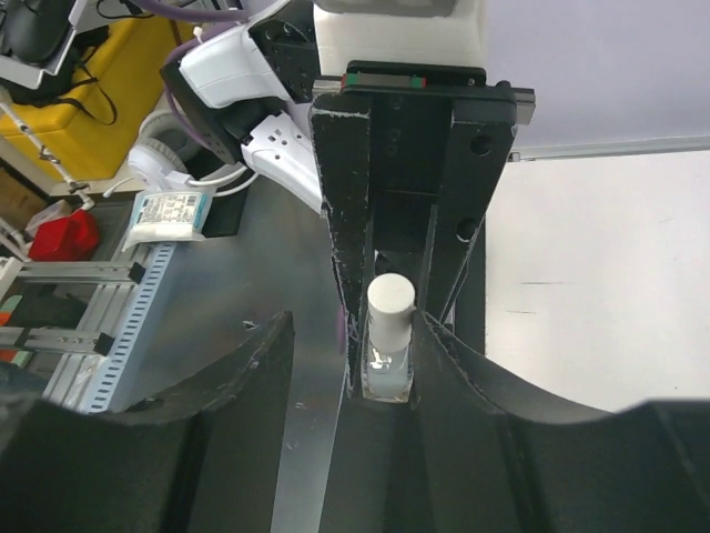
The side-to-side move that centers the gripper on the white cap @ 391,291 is 1.3 centimetres right.
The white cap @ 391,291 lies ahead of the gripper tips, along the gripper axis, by 0.6 centimetres.
